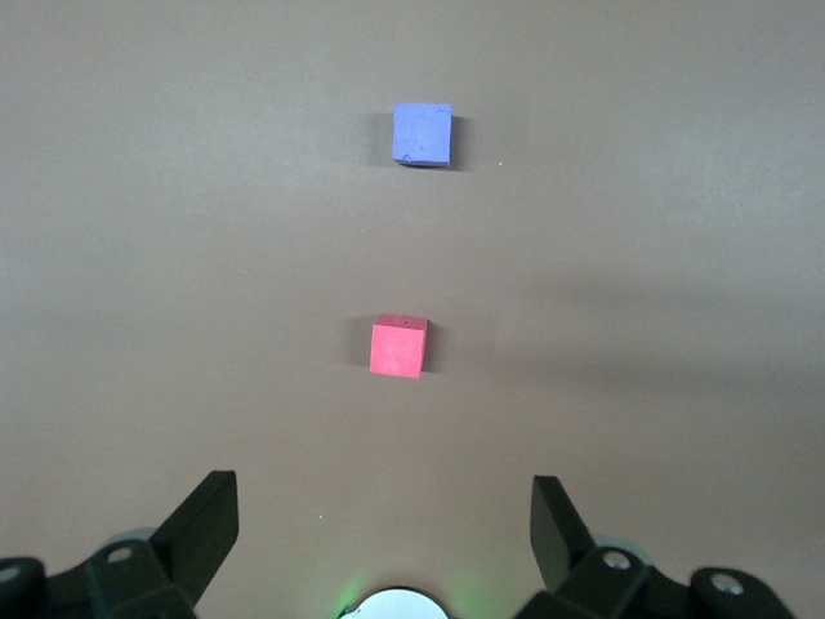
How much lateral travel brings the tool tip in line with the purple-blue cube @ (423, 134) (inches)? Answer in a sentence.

The left/right gap between the gripper fingers and the purple-blue cube @ (423, 134) measures 0.7 in right.

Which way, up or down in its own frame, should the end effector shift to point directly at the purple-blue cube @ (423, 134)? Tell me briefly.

The gripper should go up.

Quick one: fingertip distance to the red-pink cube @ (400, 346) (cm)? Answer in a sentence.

The distance from the fingertips to the red-pink cube @ (400, 346) is 41.5 cm.

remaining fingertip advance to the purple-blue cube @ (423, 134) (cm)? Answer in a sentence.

The along-axis distance from the fingertips to the purple-blue cube @ (423, 134) works out to 38.7 cm.

